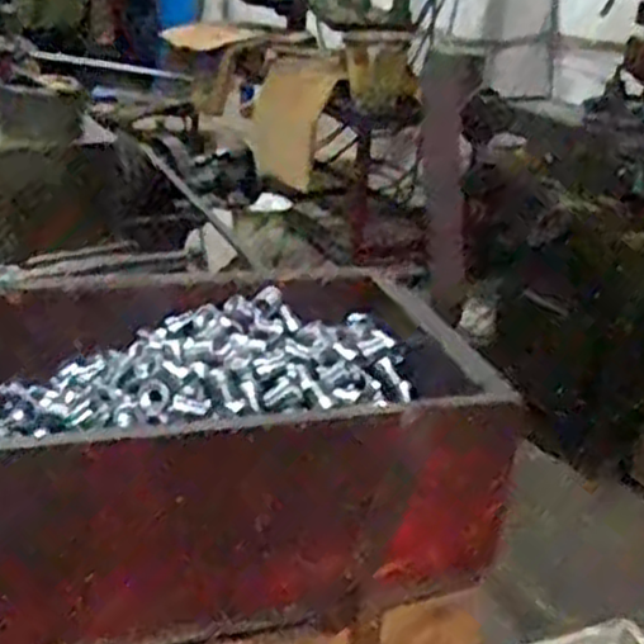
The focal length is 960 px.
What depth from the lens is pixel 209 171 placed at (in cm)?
141.6

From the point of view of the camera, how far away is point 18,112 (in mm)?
1267

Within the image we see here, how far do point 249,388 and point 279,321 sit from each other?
0.304 ft

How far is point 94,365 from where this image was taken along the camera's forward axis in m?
0.690

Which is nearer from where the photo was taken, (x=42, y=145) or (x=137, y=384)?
(x=137, y=384)

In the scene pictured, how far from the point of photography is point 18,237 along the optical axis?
1252mm

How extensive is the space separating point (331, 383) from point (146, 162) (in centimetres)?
69.7

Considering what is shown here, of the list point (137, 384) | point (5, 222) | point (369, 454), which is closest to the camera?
point (369, 454)

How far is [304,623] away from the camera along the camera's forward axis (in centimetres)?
63.2

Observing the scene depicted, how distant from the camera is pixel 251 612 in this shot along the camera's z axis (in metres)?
0.622

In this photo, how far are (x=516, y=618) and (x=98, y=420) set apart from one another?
1.561 ft

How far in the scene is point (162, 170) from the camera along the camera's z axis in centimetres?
130.3

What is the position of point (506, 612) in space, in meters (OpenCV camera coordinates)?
(0.176, 0.278, 0.896)

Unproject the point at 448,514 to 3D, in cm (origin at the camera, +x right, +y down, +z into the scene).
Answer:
(8.3, 12.7, 62.2)

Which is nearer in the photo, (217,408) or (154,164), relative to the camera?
(217,408)

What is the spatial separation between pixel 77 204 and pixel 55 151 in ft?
0.242

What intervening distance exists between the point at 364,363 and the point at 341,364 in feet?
0.073

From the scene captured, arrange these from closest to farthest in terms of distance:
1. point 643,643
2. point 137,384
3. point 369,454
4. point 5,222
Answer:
point 369,454
point 137,384
point 643,643
point 5,222

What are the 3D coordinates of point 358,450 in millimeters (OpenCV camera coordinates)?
(23, 81, 599)

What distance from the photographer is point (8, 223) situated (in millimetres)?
1248

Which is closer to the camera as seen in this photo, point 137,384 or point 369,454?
point 369,454

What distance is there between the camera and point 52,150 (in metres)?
1.273

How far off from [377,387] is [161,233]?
646 millimetres
